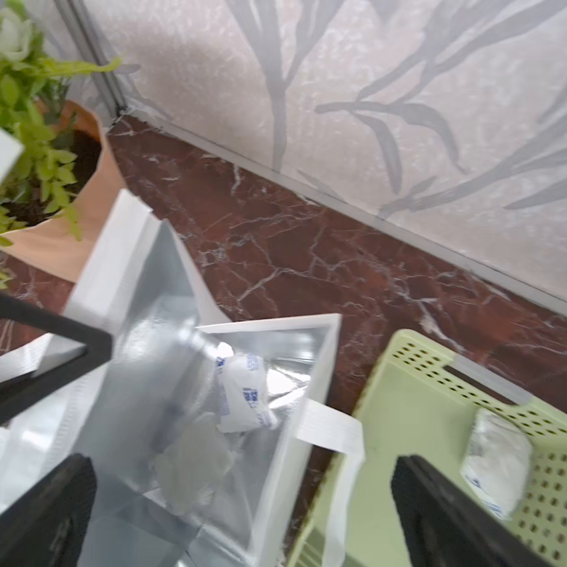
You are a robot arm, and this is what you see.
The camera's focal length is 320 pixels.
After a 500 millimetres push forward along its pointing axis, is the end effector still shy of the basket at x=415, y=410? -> No.
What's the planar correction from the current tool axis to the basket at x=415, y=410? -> 22.1 centimetres to the right / 23.1 centimetres down.
